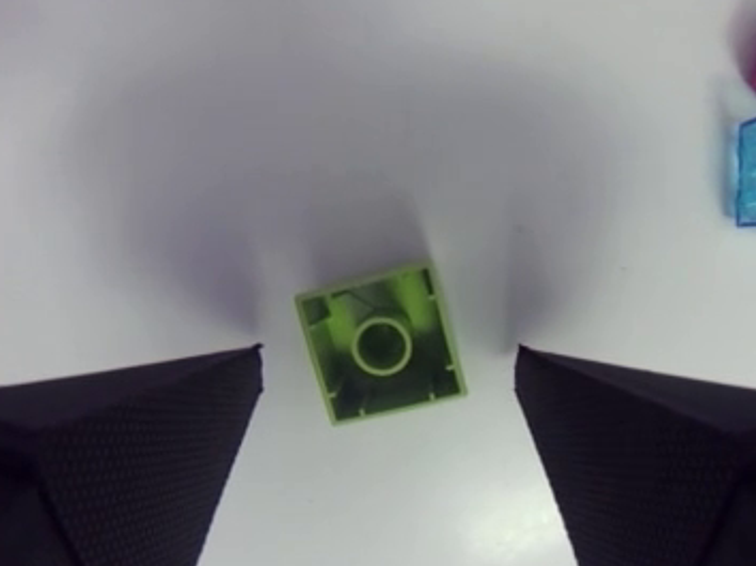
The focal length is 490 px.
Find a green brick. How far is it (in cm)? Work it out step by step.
Pixel: (368, 357)
Edge pixels: (313, 361), (450, 327)
Size in pixels = sqrt((450 - 313)^2 + (361 - 327)^2) = 141 px
Real size: about 3.2 cm
Distance from the camera = focal length * real size / size in pixels = 490 * 3.2 / 141 = 11.1 cm
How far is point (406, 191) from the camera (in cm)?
12.6
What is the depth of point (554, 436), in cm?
9.1
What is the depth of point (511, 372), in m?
0.12
